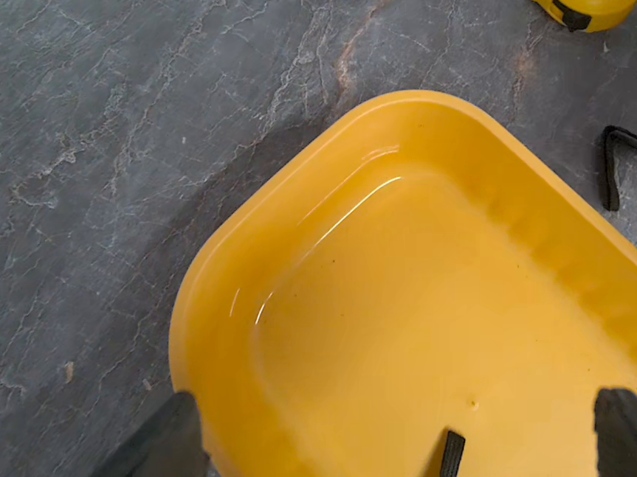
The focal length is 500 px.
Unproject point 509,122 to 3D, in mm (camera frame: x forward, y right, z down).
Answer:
(275, 113, -64)

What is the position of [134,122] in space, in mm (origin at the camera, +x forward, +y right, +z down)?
(304, -106, -66)

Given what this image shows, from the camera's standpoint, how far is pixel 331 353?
0.256 meters

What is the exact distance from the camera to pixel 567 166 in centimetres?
26.4

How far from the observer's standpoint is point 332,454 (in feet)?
0.812

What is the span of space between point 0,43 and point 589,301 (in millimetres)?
372

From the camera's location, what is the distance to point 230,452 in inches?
7.64

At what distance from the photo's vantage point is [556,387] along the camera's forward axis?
23.9 centimetres

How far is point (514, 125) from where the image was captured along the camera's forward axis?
0.273 metres

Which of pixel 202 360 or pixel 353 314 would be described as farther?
pixel 353 314

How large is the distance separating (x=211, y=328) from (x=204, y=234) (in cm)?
7.4

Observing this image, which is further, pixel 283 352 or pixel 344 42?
pixel 344 42

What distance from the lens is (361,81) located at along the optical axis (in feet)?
0.958

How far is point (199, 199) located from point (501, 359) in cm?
17.7

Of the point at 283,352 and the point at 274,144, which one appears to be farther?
the point at 274,144

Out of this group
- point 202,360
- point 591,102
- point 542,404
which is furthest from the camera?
point 591,102

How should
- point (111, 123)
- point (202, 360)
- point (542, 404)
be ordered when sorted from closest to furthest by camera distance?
point (202, 360) < point (542, 404) < point (111, 123)

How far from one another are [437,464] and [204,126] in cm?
20.7

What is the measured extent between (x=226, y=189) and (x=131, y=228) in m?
0.053

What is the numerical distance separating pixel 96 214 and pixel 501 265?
220 millimetres

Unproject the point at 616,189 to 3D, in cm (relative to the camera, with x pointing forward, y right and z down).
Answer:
(25.4, 16.5, -2.5)

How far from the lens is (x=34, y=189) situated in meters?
0.302

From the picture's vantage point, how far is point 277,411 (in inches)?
9.88
